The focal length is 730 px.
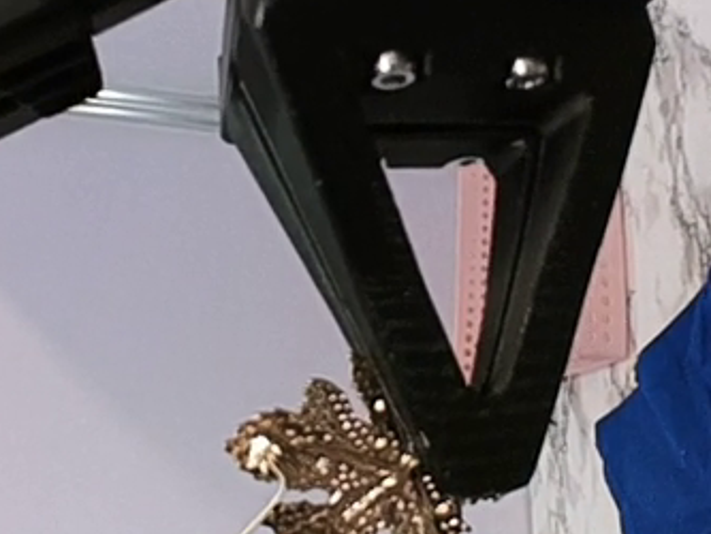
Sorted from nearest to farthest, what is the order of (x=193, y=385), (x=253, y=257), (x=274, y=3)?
(x=274, y=3)
(x=193, y=385)
(x=253, y=257)

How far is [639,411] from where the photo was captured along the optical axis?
20.14 inches

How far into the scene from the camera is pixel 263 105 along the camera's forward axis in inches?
4.07

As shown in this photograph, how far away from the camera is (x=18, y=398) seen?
64.6 centimetres

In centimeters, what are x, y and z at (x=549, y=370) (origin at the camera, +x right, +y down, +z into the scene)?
(3.0, 1.6, 10.8)

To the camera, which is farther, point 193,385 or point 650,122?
point 193,385

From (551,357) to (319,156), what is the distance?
0.046 m

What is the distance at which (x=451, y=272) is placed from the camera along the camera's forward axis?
2.647ft

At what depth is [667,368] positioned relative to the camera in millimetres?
478

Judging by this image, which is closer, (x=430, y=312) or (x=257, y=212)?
(x=430, y=312)

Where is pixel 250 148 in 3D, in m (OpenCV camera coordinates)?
(-0.017, -0.020, 0.120)

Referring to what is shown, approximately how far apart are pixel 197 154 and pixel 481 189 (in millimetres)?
328

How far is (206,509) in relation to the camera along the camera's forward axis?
2.081 ft

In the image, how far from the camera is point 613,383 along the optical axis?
1.867 ft

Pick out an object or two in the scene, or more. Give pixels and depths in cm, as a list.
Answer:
- gold leaf brooch (346, 494): 10.1 cm

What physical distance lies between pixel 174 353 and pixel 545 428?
2.085 feet

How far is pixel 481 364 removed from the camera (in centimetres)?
11.5

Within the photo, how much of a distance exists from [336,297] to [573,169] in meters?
0.041
